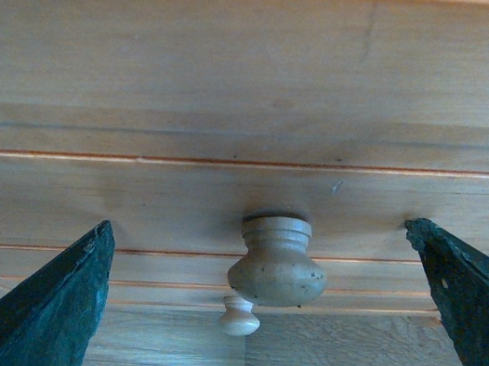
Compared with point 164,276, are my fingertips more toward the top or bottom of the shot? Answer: top
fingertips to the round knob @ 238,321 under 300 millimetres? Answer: yes
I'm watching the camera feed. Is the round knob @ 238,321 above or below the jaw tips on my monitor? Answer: below
